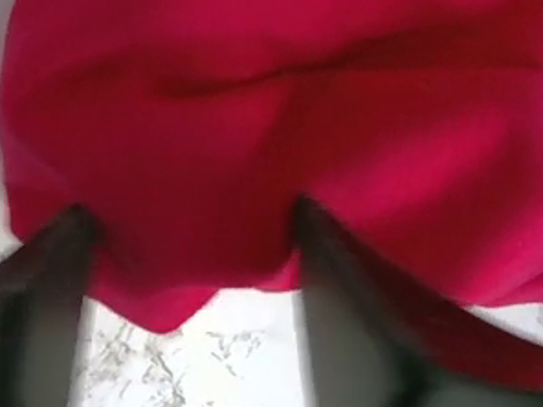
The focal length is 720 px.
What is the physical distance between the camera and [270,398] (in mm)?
258

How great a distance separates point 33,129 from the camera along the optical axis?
0.130m

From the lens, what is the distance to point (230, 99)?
137 mm

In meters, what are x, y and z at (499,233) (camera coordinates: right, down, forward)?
(0.046, 0.006, 0.151)

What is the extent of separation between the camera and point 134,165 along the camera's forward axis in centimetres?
13.3

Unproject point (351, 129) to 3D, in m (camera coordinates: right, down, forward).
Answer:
(0.015, -0.015, 0.142)

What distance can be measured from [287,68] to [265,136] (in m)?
0.016

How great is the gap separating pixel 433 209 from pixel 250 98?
44 mm

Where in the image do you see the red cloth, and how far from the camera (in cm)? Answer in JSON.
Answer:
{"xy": [371, 17], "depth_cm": 14.8}

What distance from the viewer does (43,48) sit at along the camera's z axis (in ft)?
0.409

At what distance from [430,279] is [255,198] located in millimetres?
41

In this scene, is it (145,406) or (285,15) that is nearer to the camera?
(285,15)

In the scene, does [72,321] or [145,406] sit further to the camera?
[145,406]

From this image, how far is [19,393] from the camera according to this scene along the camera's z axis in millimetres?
89

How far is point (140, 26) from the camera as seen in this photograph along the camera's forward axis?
0.124 metres

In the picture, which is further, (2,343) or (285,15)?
(285,15)

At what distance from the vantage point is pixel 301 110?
14.3 cm
